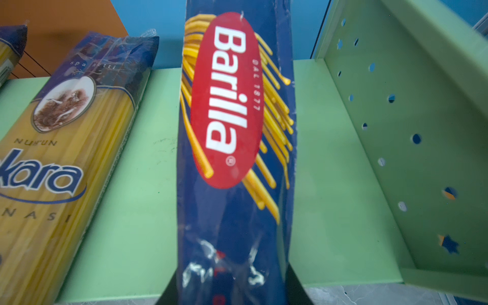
Aiming the end effector at the navy Barilla packet @ 238,132 requires, in the camera image, a move up.
